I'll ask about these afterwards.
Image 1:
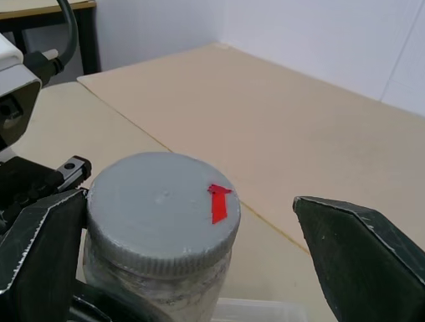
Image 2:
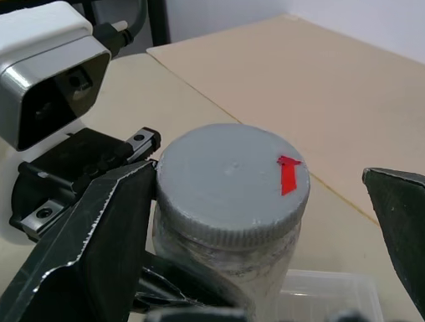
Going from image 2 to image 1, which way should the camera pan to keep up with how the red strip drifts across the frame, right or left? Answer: left
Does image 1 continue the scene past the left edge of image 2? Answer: no
